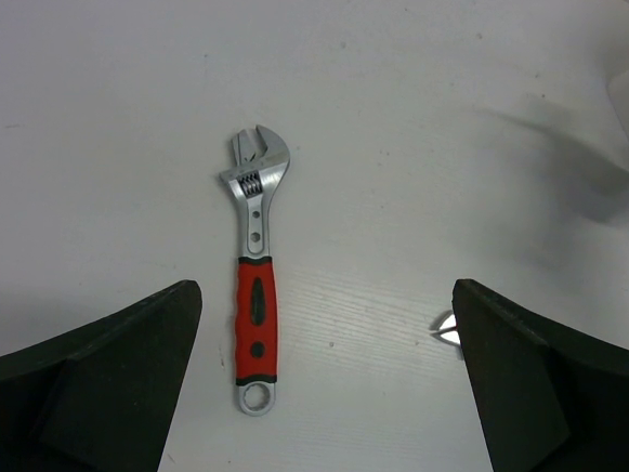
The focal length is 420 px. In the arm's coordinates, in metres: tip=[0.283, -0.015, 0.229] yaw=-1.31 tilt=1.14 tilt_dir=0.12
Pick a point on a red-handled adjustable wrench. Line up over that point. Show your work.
Red-handled adjustable wrench: pixel (263, 160)
Spot straight below the gripper: (258, 318)
Error right in the picture ≈ -0.002 m
Error up in the picture ≈ 0.140 m
Picture right, in the arm's axes = (cos(yaw), sin(yaw)) = (cos(-1.31), sin(-1.31)) = (0.258, -0.966)
Picture up, in the arm's axes = (-sin(yaw), cos(yaw)) = (0.966, 0.258)
Move = error right × picture right + error up × picture up = -0.002 × (0.258, -0.966) + 0.140 × (0.966, 0.258) = (0.135, 0.038) m
Goal = tip + move = (0.283, -0.015) + (0.135, 0.038) = (0.418, 0.023) m
Distance to move = √(0.135² + 0.038²) = 0.140 m
Lined up before the move (within 0.02 m)? 0.140 ≥ 0.02, so no
